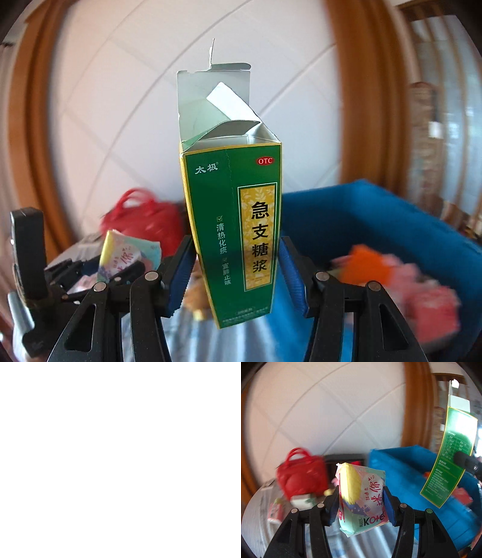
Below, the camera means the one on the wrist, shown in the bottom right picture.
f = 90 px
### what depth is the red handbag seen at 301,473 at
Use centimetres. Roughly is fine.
The depth is 36 cm.

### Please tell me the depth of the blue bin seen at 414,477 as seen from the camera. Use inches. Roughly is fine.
The depth is 9 in.

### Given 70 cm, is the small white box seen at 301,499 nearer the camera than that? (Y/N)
Y

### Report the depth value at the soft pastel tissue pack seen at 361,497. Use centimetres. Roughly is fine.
About 9 cm from the camera.

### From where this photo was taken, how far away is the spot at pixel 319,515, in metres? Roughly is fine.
It's roughly 0.06 m from the lens.

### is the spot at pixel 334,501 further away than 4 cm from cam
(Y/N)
Y

